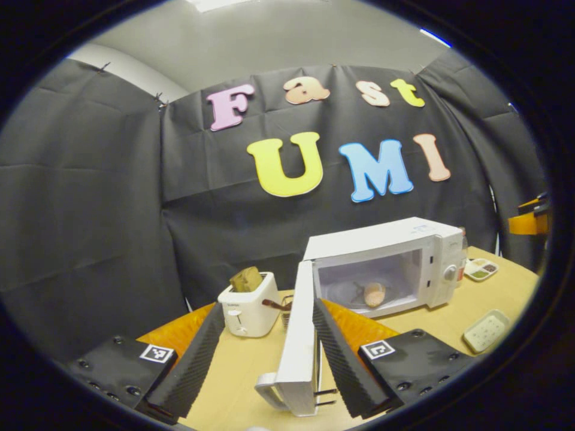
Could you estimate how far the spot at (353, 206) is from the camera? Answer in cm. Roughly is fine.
83 cm
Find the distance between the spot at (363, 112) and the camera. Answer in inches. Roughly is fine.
34 in
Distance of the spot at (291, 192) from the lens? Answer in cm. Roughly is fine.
84 cm
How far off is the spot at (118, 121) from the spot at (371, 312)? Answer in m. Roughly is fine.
1.32 m
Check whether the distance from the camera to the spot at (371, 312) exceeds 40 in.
no
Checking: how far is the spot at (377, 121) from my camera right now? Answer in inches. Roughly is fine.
33 in
